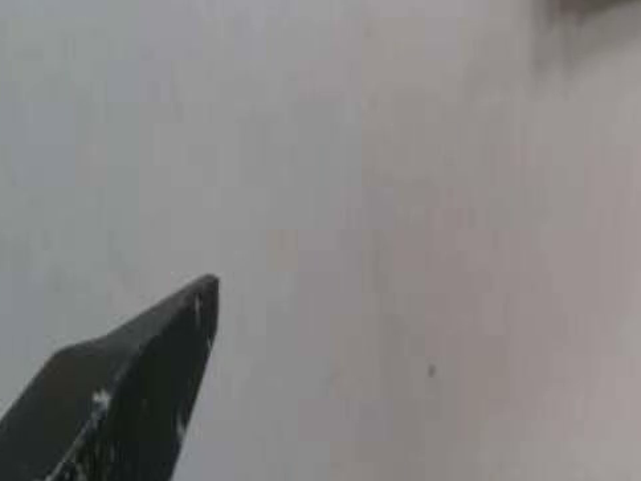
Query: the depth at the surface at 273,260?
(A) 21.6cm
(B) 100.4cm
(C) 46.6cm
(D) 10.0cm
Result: C
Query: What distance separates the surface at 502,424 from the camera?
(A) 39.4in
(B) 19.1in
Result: B
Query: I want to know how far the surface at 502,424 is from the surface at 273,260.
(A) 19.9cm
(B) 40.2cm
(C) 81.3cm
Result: A
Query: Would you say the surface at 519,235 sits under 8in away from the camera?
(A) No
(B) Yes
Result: A
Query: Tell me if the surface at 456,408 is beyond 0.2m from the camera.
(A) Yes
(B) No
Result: A
